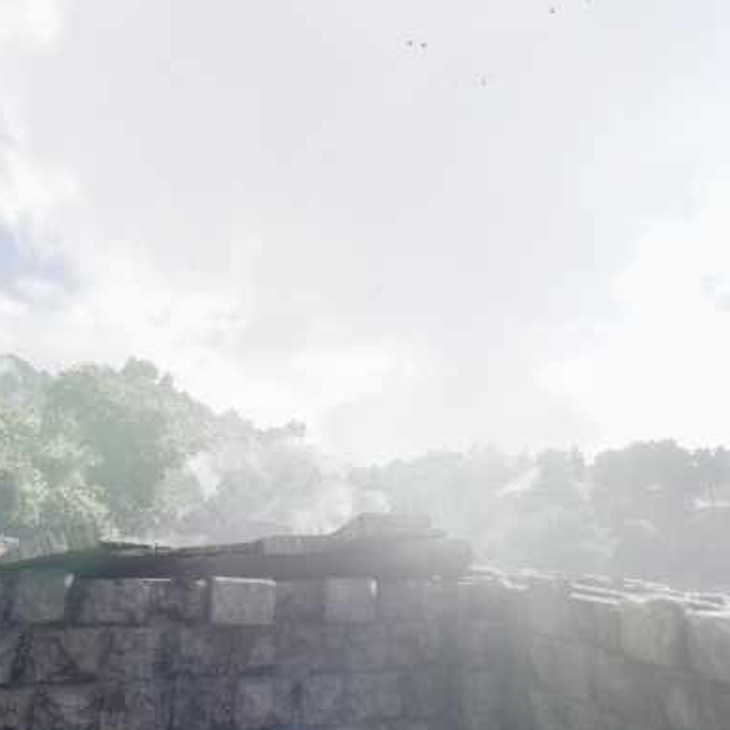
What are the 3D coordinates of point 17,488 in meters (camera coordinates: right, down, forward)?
(-9.04, 3.29, 15.14)

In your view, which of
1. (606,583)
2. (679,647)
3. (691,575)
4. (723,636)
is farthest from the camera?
(691,575)

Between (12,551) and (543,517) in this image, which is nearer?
(12,551)

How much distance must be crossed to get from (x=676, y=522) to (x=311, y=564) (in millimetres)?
75369

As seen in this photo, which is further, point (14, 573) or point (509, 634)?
point (509, 634)

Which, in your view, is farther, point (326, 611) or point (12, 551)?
point (326, 611)

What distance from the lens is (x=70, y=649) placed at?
14.3 ft

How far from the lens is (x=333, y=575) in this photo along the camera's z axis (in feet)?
19.0

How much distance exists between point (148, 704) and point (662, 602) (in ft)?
12.4

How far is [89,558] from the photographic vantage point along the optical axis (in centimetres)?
475

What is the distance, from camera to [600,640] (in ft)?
14.6

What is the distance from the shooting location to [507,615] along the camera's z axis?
552 cm

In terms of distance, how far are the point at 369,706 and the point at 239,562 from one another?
171cm

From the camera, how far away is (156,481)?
93.7ft

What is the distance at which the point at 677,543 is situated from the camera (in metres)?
69.3

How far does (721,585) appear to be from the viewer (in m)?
63.1

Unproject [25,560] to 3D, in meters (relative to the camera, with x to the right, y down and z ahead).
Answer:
(-2.42, 1.41, 4.11)

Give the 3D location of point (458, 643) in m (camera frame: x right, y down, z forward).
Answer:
(0.85, 2.62, 5.54)

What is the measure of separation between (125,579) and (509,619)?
339 cm

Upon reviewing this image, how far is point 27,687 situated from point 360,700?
2653 millimetres

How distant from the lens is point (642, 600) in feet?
13.5

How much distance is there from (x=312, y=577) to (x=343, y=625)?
56 cm

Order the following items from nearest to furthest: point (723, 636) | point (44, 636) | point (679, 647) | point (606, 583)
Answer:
point (723, 636) → point (679, 647) → point (44, 636) → point (606, 583)
